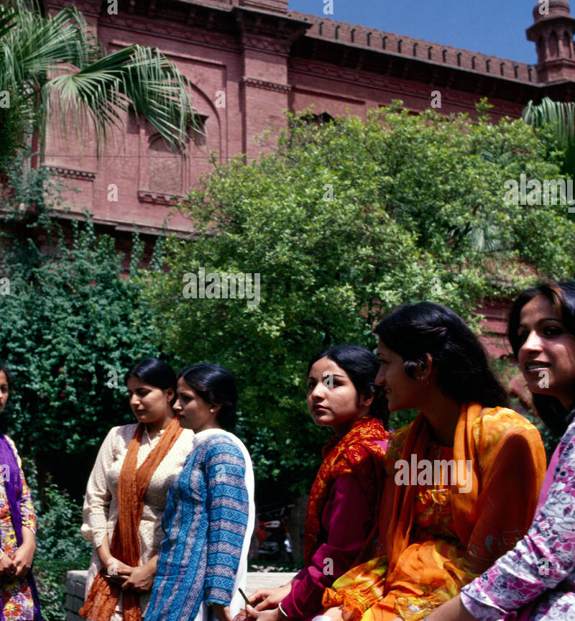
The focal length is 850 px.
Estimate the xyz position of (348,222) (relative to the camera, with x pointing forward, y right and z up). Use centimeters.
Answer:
(1145, 81, 118)

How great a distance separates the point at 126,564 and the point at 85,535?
0.51 meters

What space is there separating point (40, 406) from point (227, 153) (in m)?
6.68

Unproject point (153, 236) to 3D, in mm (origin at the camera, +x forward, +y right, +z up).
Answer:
(15744, -2517, 1397)

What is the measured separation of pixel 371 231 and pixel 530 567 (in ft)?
32.2

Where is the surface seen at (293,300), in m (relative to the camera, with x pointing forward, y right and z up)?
(11.32, 0.08, 0.13)

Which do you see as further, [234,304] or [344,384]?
[234,304]

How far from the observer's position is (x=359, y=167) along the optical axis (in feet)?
39.7

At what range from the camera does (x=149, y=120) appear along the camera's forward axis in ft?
29.2

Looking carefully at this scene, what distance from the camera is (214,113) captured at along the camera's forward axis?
1730cm

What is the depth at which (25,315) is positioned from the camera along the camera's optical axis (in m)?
13.2

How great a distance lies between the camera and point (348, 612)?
2.49m

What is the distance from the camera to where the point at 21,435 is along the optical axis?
43.7ft

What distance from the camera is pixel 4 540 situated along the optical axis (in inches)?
155

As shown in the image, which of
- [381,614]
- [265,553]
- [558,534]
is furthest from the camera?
[265,553]

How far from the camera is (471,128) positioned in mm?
13526

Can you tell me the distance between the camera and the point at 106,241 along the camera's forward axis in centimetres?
1414

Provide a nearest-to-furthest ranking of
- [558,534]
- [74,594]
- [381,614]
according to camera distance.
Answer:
[558,534]
[381,614]
[74,594]

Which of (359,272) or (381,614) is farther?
(359,272)

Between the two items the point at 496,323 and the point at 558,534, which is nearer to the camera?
the point at 558,534

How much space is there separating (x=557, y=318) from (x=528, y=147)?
1083cm

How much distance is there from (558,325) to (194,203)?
11.5 metres

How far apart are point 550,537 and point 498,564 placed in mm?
135
